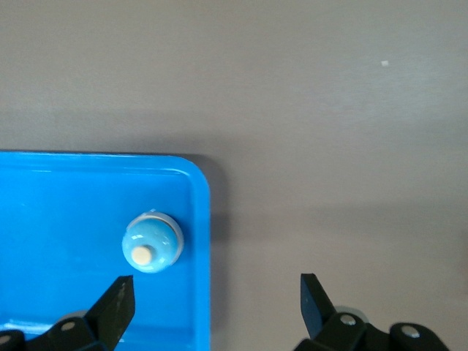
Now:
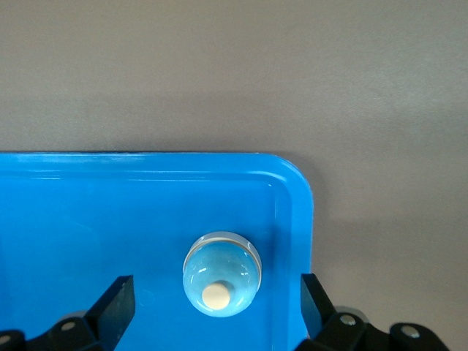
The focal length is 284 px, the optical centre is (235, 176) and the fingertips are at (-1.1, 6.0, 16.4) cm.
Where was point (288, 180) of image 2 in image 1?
[192, 175]
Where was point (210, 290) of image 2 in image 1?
[137, 251]
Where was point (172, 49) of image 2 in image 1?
[117, 77]
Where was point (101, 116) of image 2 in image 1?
[66, 126]
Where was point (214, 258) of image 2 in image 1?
[144, 229]
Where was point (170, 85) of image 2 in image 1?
[116, 104]
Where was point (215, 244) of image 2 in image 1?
[147, 220]
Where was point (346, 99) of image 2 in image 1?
[241, 118]
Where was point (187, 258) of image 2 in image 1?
[127, 230]
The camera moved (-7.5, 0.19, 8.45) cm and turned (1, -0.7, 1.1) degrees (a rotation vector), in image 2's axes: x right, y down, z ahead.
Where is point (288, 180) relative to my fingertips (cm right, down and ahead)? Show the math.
Match in image 1: (192, 175)
Lens distortion: small
Without the rotation = (192, 175) rotated by (-1, 0.7, -1.1) degrees = (196, 181)
Parallax in x = 196 - 288 = -92 px
Pixels from centre = 196 - 235 = -39 px
Depth = (focal length * move right - pixels from centre * move ahead) / parallax = (284 * (-7.5) - (-39) * 8.45) / (-92) = (-2130 - (-329.55)) / (-92) = -1800.45 / (-92) = 19.6 cm
Right of the camera = (x - centre x) * depth / focal length = (288 - 235) * 19.6 / 284 = 3.7 cm
Down from the camera = (y - centre y) * depth / focal length = (180 - 176) * 19.6 / 284 = 0.3 cm
From the fingertips = (right, down, depth) - fingertips = (3.7, 0.3, 19.6) - (-1.1, 6.0, 16.4) = (4.8, -5.7, 3.2) cm
Is that point where the fingertips would close? no
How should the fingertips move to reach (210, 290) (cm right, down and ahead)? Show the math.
Match in image 1: (137, 251)
Lens distortion: small
Without the rotation = (137, 251) rotated by (-1, 0.7, -1.1) degrees = (142, 258)
Parallax in x = 142 - 210 = -68 px
Pixels from centre = 142 - 235 = -93 px
Depth = (focal length * move right - pixels from centre * move ahead) / parallax = (284 * (-7.5) - (-93) * 8.45) / (-68) = (-2130 - (-785.85)) / (-68) = -1344.15 / (-68) = 19.8 cm
Right of the camera = (x - centre x) * depth / focal length = (210 - 235) * 19.8 / 284 = -1.7 cm
Down from the camera = (y - centre y) * depth / focal length = (290 - 176) * 19.8 / 284 = 7.9 cm
From the fingertips = (right, down, depth) - fingertips = (-1.7, 7.9, 19.8) - (-1.1, 6.0, 16.4) = (-0.6, 1.9, 3.4) cm
Is that point where the fingertips would close? no
